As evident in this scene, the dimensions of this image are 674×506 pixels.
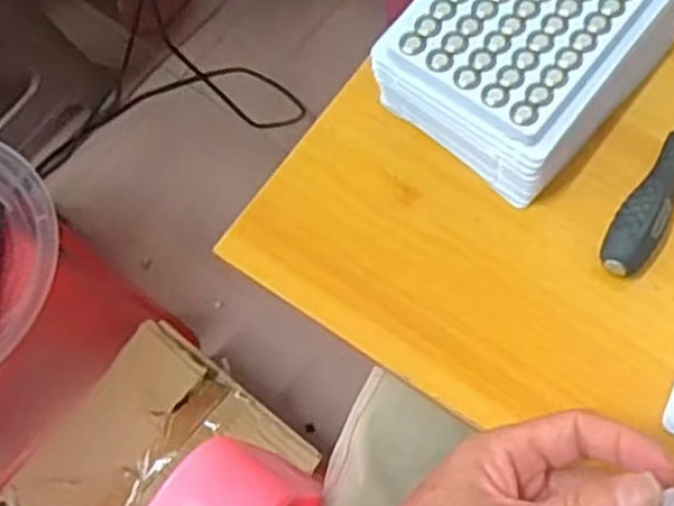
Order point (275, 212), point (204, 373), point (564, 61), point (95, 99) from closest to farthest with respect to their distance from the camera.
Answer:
point (564, 61) < point (275, 212) < point (204, 373) < point (95, 99)

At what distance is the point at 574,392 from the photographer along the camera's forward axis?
1.168 ft

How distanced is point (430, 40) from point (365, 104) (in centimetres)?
6.4

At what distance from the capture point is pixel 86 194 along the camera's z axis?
0.947 meters

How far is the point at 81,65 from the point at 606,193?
68.6 cm

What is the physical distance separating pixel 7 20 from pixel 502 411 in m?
0.652

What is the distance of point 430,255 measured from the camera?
385mm

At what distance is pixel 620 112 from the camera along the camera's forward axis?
393mm

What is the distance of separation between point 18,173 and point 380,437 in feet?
1.326

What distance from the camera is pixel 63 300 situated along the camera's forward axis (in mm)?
654

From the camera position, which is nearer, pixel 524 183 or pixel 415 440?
pixel 524 183

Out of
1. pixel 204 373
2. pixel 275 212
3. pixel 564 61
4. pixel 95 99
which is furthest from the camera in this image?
pixel 95 99

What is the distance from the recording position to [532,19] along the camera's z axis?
1.171ft

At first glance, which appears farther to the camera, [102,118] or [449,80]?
[102,118]

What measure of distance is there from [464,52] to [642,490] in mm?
198

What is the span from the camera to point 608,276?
0.370m

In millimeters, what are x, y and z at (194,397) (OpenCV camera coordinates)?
(-119, 123, 698)

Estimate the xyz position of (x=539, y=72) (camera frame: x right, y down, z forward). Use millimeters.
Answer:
(90, -80, 348)

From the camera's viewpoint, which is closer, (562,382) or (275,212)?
(562,382)

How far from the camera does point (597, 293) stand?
14.52 inches

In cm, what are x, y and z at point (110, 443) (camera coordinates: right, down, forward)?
(-18.4, 15.7, 68.3)

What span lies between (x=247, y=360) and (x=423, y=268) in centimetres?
51.3

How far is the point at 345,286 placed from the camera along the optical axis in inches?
15.04
